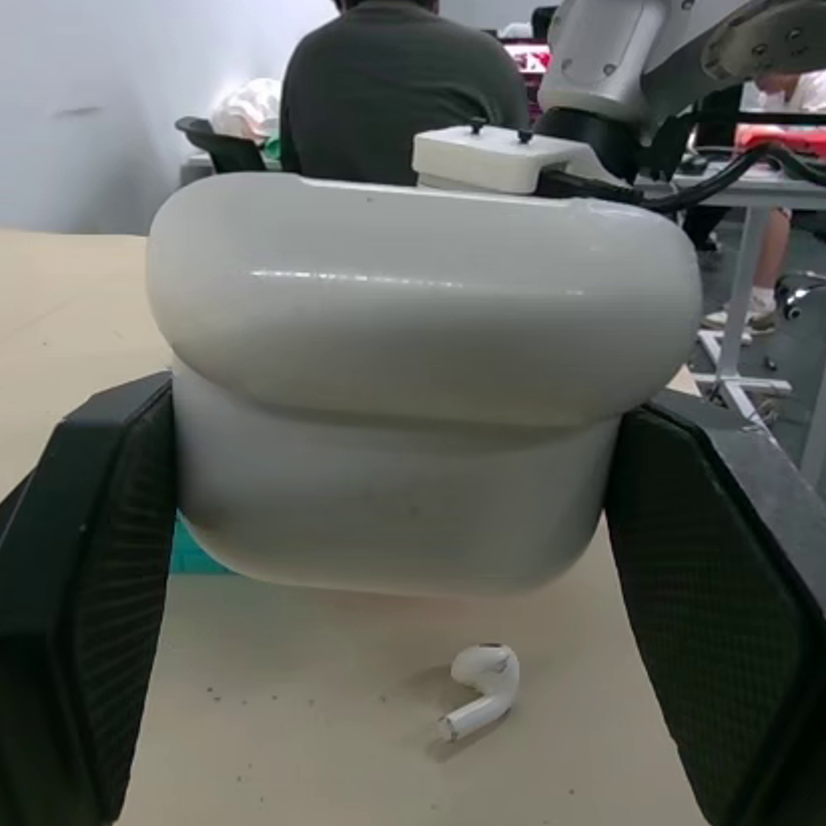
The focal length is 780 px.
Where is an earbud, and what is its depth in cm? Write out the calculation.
Position in the image: (488, 666)
Opposite edges: (473, 731), (492, 645)
Apparent size = sqrt((492 - 473)^2 + (731 - 645)^2) = 88 px
True size ≈ 2.5 cm
Distance = focal length * true size / apparent size = 780 * 2.5 / 88 = 22.2 cm
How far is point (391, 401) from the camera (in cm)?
7.8
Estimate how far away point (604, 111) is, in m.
0.30
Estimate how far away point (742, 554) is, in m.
0.06
